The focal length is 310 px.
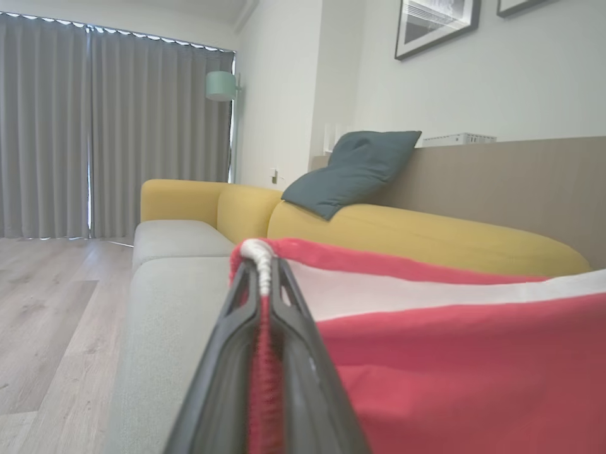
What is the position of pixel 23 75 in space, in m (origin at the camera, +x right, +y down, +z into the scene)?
(-2.579, -1.429, 2.527)

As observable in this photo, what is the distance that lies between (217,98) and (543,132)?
2.639 metres

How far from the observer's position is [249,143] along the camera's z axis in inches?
113.63

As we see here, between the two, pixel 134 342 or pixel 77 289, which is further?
pixel 77 289

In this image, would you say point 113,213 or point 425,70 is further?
point 113,213

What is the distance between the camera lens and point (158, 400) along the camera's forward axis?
1.616 ft

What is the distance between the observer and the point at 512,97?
1113 mm

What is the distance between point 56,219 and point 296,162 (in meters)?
2.601

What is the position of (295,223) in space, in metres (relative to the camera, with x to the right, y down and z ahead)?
(-0.032, -0.014, 1.269)

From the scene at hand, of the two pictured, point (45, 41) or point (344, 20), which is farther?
point (45, 41)

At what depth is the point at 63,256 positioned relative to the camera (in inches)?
90.47

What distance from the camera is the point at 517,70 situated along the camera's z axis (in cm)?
109.7

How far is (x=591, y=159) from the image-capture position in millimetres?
702

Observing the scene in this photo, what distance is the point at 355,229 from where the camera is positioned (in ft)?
3.073

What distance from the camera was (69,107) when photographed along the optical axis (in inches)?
107.88

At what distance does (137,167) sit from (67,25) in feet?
4.708

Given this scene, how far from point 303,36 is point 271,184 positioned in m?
0.970

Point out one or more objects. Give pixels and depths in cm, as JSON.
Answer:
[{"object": "dark teal square cushion", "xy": [358, 173], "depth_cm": 113.1}, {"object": "brown wood-panelled ledge", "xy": [554, 183], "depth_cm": 76.0}, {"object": "mint-green lamp shade", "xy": [220, 86], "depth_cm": 281.5}]
